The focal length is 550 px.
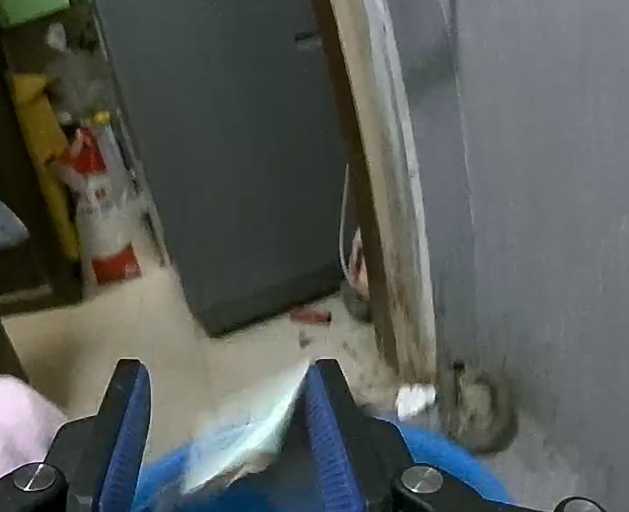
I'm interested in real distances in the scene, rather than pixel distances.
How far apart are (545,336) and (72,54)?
58.14 inches

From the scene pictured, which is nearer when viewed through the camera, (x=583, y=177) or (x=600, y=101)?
(x=600, y=101)

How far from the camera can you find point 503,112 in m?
0.68

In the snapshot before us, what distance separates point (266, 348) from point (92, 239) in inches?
28.70

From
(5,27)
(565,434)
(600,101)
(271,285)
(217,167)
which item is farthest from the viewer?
(5,27)

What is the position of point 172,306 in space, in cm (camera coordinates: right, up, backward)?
(-37.8, -13.7, -143.1)

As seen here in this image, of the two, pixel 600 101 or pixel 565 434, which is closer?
pixel 600 101

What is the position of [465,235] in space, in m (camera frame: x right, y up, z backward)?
(0.247, 0.032, -0.871)

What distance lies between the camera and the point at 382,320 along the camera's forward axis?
1005 mm

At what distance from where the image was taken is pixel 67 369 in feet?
4.09

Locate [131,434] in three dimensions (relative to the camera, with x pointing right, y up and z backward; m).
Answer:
(-0.033, -0.034, -0.094)

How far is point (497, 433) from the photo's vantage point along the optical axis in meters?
0.82

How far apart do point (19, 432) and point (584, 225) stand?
1.976 feet

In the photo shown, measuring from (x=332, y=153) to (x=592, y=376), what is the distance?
0.72 m

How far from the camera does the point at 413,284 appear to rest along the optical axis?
2.938 feet

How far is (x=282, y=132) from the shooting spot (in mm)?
1113

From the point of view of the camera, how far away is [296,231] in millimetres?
1203

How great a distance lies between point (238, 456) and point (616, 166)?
1.748ft

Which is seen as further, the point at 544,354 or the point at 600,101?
the point at 544,354

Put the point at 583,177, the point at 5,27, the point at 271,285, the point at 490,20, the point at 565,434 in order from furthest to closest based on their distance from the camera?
1. the point at 5,27
2. the point at 271,285
3. the point at 565,434
4. the point at 490,20
5. the point at 583,177

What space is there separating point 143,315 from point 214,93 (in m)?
0.67

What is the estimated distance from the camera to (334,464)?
0.09 metres

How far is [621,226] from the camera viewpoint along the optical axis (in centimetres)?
52.8
